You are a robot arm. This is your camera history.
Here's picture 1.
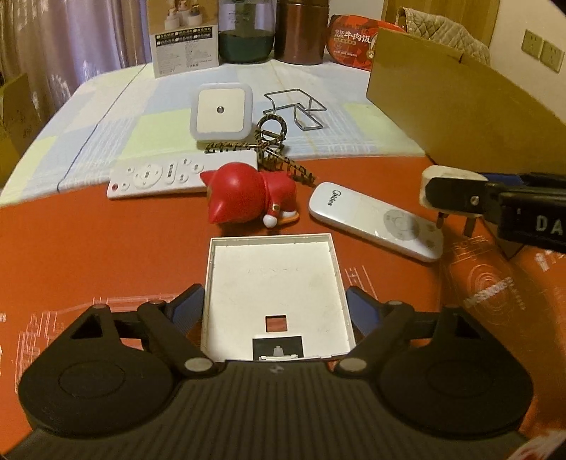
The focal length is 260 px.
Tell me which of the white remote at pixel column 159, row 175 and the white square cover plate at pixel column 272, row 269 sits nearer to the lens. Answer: white square cover plate
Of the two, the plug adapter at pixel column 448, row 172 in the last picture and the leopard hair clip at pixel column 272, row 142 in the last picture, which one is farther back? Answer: leopard hair clip
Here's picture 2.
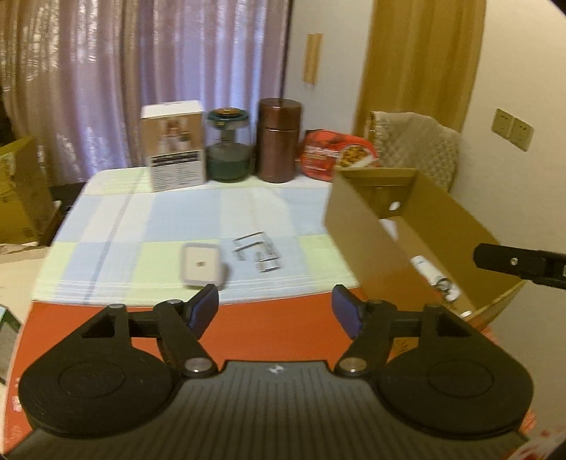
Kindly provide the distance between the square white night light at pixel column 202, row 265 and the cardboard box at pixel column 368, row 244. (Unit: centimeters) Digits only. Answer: 24.3
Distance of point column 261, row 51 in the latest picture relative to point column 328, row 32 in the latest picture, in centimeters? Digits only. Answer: 59.7
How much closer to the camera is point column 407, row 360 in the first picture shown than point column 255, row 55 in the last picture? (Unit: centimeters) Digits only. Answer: 116.8
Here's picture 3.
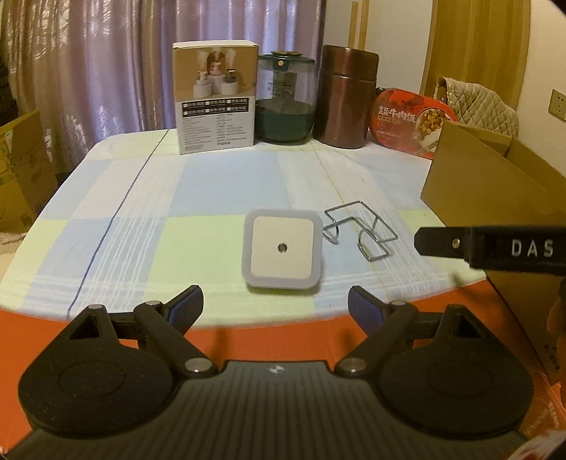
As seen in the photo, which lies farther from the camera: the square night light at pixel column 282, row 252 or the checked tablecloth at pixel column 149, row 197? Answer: checked tablecloth
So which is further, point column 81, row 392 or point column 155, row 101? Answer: point column 155, row 101
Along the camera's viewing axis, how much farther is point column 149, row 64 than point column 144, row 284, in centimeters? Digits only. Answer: 73.9
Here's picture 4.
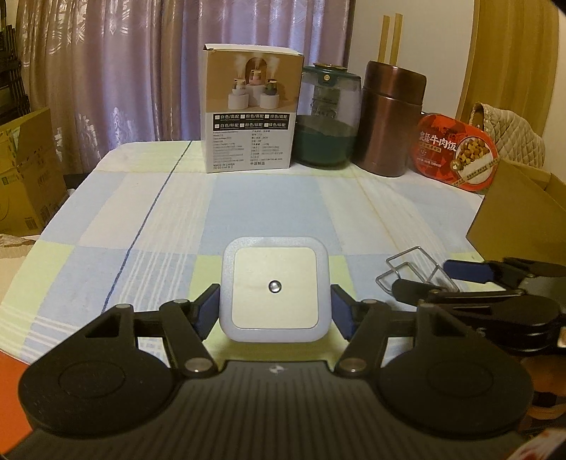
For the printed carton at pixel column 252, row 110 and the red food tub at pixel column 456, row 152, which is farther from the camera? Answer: red food tub
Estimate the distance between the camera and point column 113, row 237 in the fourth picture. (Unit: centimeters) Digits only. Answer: 24.9
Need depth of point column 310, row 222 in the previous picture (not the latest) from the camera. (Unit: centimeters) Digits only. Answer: 21.5
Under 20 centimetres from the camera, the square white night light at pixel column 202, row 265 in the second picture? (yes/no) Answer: no
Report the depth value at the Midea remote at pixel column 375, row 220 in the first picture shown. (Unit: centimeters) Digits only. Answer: 19.6
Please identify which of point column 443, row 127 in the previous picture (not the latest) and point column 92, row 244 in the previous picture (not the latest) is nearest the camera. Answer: point column 92, row 244 in the previous picture (not the latest)
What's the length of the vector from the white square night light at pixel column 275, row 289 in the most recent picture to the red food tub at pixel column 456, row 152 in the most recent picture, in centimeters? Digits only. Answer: 48.2
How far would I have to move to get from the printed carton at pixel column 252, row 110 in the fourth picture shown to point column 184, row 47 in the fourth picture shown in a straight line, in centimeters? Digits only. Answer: 97.6
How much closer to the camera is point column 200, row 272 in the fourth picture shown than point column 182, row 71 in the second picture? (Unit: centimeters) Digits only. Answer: 93.9
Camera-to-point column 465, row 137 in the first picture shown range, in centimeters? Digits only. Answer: 21.8
